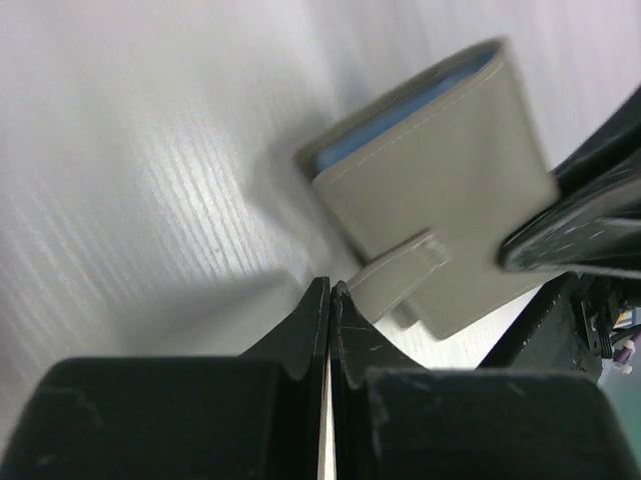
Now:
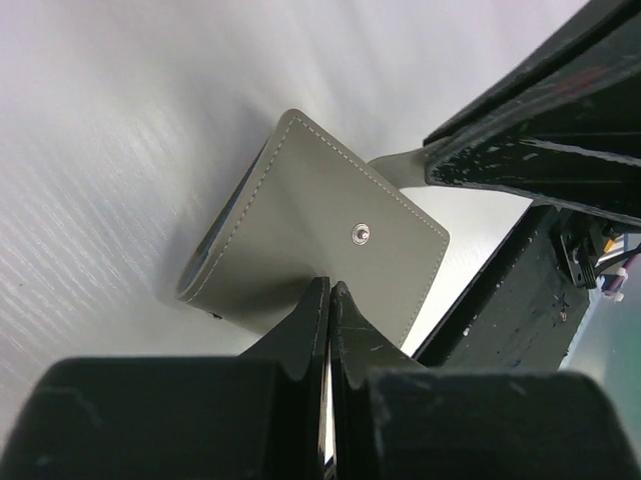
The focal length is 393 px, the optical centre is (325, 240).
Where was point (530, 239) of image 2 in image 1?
[554, 302]
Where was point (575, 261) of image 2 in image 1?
[593, 328]
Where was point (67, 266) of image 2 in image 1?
[184, 278]
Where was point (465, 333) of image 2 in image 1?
hidden
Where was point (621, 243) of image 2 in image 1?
[628, 314]
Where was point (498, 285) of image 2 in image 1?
[525, 343]
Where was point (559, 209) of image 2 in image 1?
[580, 276]
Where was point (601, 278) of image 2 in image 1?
[613, 349]
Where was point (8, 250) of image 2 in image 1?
[142, 257]
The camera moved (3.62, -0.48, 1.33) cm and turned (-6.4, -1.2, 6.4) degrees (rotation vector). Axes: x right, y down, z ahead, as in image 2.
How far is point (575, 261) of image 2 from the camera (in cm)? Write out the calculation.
Same point in image 1: (593, 328)
Lens distortion: small
Without the rotation = (593, 328) rotated by (6.4, 1.2, -6.4) degrees = (607, 253)
Disparity in x = 607 - 575 = 32 px
Pixels from centre = 607 - 325 = 282 px
Depth = (focal length * move right - pixels from centre * move ahead) / disparity = (393 * 3.62 - 282 * 1.33) / 32 = (1422.66 - 375.06) / 32 = 1047.6 / 32 = 32.7 cm
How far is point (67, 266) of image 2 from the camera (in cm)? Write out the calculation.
Same point in image 1: (184, 278)
Lens distortion: small
Without the rotation = (184, 278) rotated by (6.4, 1.2, -6.4) degrees = (197, 249)
Disparity in x = 197 - 67 = 130 px
Pixels from centre = 197 - 325 = -128 px
Depth = (focal length * move right - pixels from centre * move ahead) / disparity = (393 * 3.62 - (-128) * 1.33) / 130 = (1422.66 - (-170.24)) / 130 = 1592.9 / 130 = 12.3 cm
